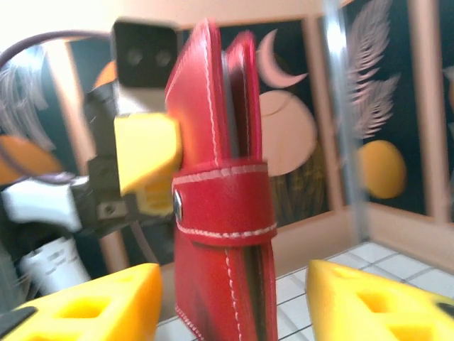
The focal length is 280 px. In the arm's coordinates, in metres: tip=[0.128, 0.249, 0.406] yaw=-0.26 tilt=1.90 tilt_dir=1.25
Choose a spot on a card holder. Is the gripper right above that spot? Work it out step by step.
Card holder: pixel (220, 213)
Spot straight below the gripper: (233, 277)
Error right in the image ≈ 0.001 m
Error up in the image ≈ -0.016 m, ignoring height (the point only appears above the landing spot because of the viewpoint)
Image right, in the arm's axes = (cos(yaw), sin(yaw)) = (cos(-0.26), sin(-0.26)) = (0.966, -0.257)
Image up, in the arm's axes = (-sin(yaw), cos(yaw)) = (0.257, 0.966)
Move = error right × image right + error up × image up = 0.001 × (0.966, -0.257) + (-0.016) × (0.257, 0.966) = (-0.003, -0.016) m
New position = tip + move = (0.128, 0.249) + (-0.003, -0.016) = (0.125, 0.233) m
Distance to move = √((-0.003)² + (-0.016)²) = 0.016 m
Lined up (within 0.02 m)? 0.016 < 0.02, so yes
